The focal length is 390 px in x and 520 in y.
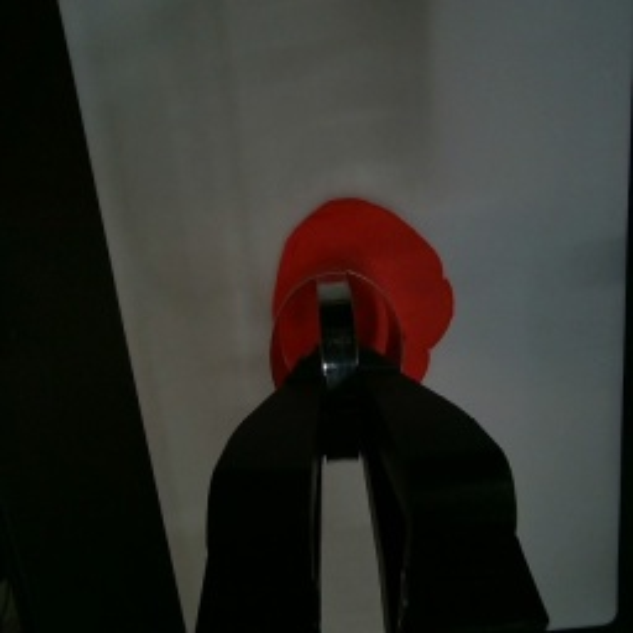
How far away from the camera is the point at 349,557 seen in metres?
0.24

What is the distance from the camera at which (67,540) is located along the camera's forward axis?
247mm

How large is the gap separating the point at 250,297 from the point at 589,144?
190mm

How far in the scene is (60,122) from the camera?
0.21m

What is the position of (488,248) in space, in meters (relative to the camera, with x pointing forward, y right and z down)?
(0.209, 0.094, -0.028)

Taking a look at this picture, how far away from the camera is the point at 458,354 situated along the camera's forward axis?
21.7 cm

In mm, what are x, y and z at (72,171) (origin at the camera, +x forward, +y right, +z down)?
(214, -135, -61)

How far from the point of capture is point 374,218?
0.677 ft

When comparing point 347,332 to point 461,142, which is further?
point 461,142

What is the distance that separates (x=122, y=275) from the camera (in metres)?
0.22

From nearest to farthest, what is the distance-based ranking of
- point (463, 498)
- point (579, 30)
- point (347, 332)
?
point (463, 498), point (347, 332), point (579, 30)

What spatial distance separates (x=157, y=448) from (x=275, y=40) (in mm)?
187

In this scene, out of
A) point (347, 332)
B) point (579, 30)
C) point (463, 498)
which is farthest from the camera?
point (579, 30)

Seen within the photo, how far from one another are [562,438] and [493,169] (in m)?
0.12

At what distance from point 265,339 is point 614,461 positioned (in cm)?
20.8

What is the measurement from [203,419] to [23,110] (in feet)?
0.53

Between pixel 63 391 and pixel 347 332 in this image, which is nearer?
pixel 347 332

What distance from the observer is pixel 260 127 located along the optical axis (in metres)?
0.21

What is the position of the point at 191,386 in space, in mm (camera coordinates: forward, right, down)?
(228, -72, 31)

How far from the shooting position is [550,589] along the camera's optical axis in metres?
0.23

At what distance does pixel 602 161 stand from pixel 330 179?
142mm

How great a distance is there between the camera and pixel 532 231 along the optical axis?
0.21 metres

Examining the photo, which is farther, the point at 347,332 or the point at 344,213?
the point at 344,213
